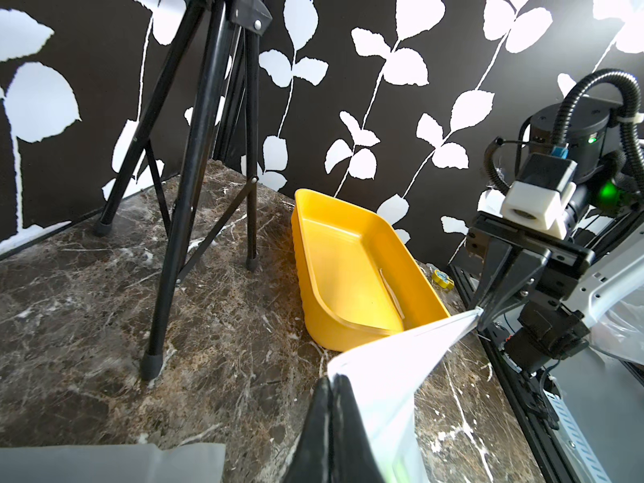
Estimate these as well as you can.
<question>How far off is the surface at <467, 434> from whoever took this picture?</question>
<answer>371 millimeters.</answer>
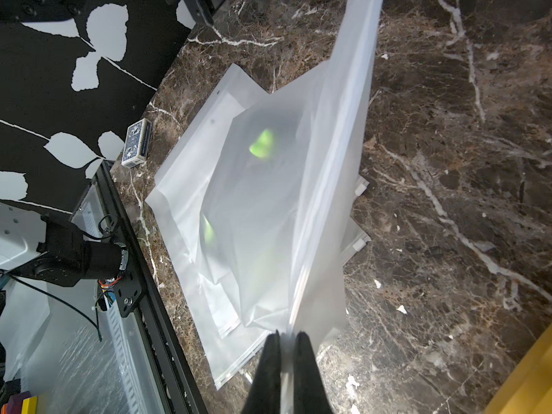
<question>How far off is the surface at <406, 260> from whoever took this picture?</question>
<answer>211 millimeters.</answer>
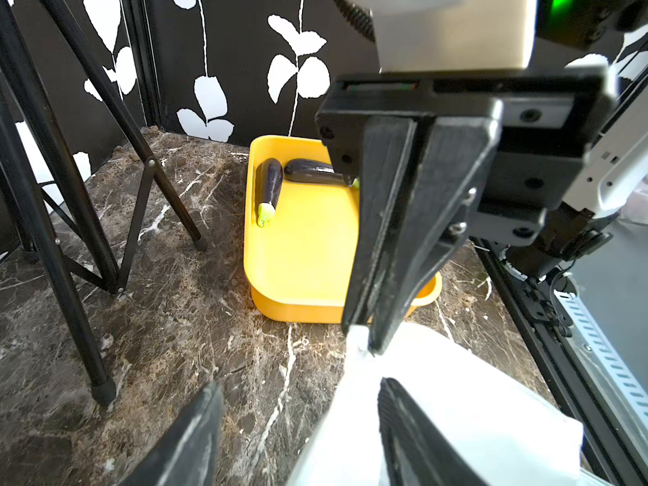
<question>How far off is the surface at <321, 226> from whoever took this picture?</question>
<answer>484 millimeters.</answer>
